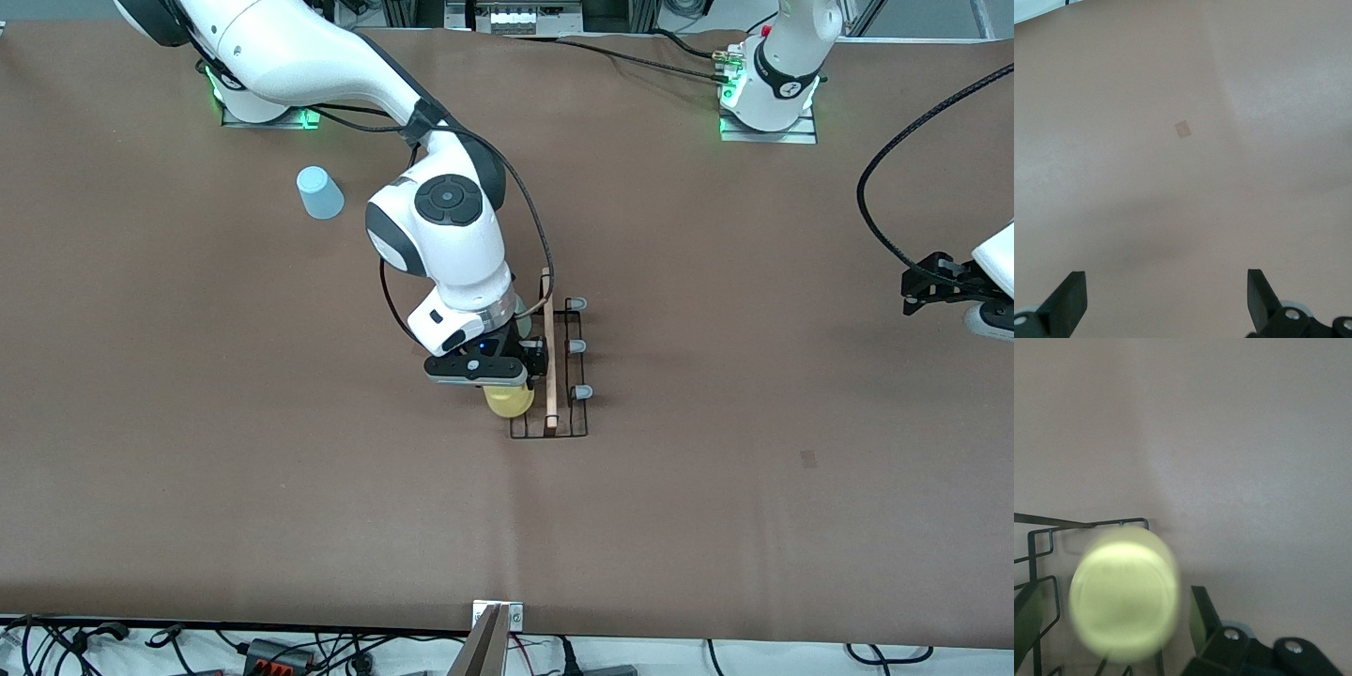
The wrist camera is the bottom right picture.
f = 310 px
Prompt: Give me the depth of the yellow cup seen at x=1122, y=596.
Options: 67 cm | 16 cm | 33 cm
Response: 16 cm

